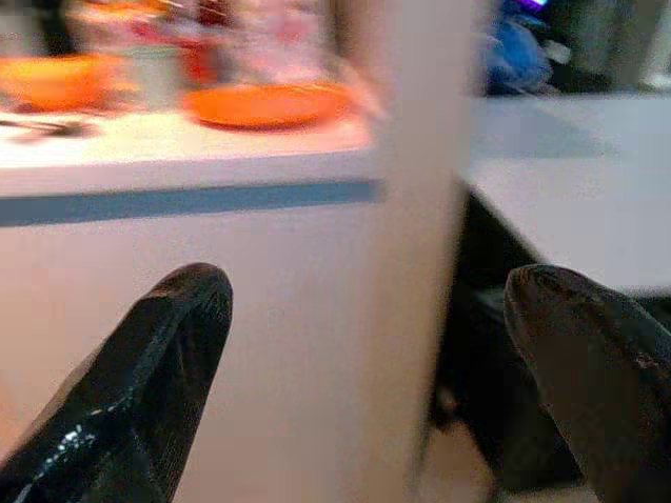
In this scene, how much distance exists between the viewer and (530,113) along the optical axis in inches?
35.65

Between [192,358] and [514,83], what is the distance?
1271 mm

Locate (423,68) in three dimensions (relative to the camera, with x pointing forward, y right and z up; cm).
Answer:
(41.9, 8.7, 18.0)

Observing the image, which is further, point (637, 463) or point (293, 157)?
point (293, 157)

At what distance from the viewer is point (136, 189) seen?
45.8 cm

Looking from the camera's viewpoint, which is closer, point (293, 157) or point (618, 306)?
point (618, 306)

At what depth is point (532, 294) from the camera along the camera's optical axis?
0.091 metres

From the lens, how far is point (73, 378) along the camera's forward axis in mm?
62

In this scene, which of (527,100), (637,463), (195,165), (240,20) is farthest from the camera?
(527,100)

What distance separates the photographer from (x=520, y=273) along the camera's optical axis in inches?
3.78

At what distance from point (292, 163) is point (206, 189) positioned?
0.336 ft

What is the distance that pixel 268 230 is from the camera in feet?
1.696

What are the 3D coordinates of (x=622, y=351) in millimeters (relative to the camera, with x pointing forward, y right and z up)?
(66, 44, -16)

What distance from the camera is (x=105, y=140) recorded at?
50.0 centimetres

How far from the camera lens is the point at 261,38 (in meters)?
0.701

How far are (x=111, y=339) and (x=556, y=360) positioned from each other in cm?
8.1

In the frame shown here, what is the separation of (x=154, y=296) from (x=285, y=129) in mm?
470

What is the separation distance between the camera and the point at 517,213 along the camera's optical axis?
51.4 cm

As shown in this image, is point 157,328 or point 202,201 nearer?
point 157,328

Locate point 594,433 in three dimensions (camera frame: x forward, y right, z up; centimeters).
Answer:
(7.4, 4.5, -3.1)

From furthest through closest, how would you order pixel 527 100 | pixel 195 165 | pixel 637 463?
pixel 527 100, pixel 195 165, pixel 637 463

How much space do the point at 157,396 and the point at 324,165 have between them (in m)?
0.418
